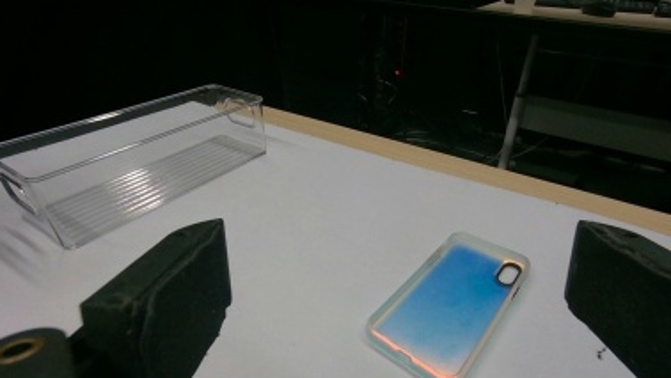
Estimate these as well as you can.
[request] Is the phone case small enough across to fit a 120 millimetres opening? Reply YES or NO.
[reply] YES.
